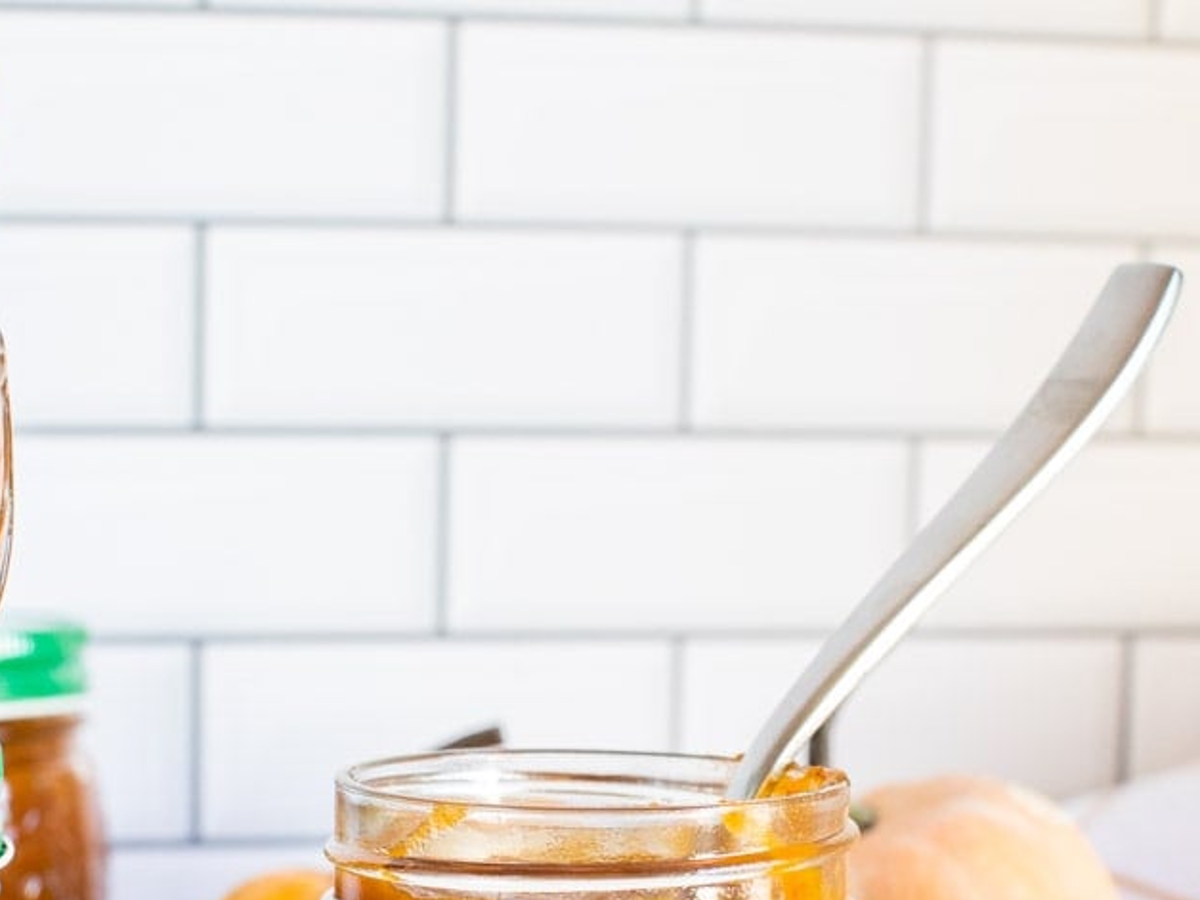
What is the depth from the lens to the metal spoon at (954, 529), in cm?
64.8
